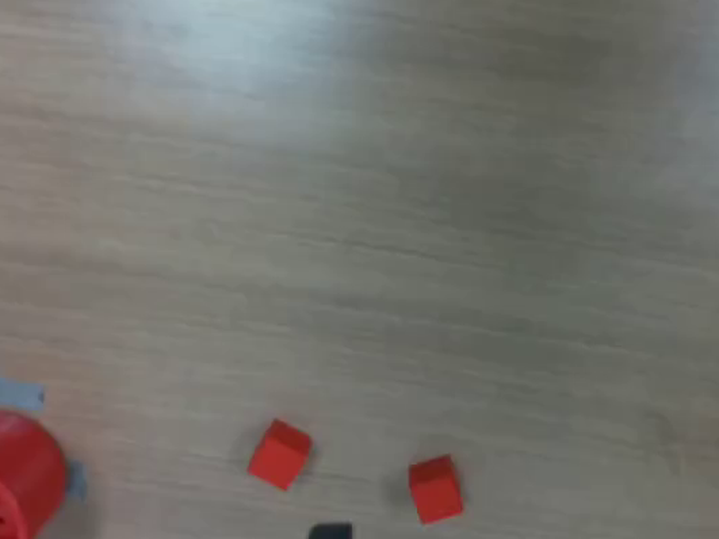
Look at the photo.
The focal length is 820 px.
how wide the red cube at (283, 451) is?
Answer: approximately 2.7 cm
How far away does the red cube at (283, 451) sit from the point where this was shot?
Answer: approximately 46.8 cm
